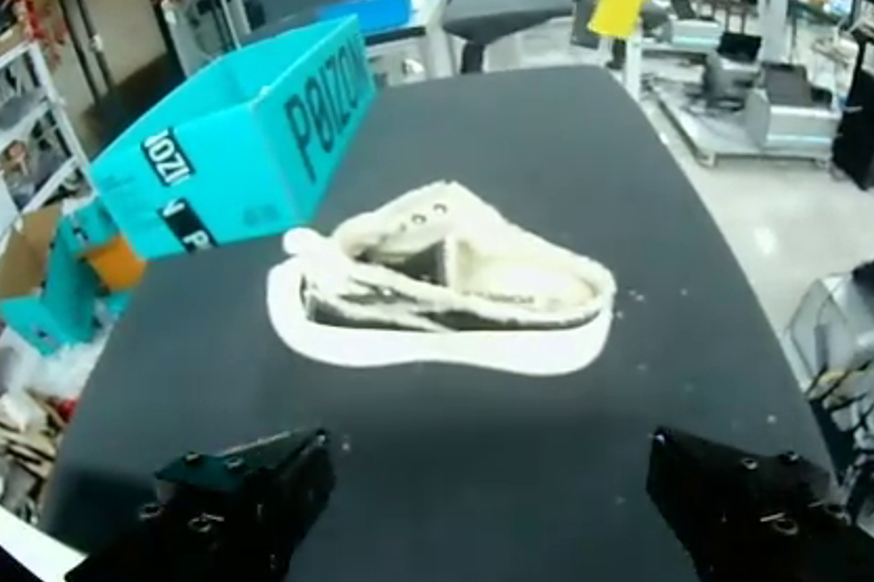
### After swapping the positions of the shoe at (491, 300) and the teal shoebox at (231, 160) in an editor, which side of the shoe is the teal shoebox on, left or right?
right

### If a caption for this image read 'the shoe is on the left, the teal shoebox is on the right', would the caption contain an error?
yes

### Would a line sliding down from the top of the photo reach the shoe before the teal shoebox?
no

